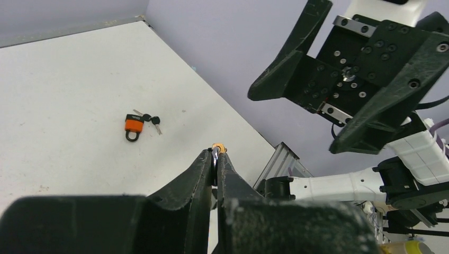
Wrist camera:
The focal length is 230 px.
What length does the orange padlock have? Answer in meters. 0.071m
Would the orange padlock make it through a 0.03m-wide passage? True or false? false
Along the viewing direction, how far away is the key seen at (154, 119)? Answer in meters. 0.643m
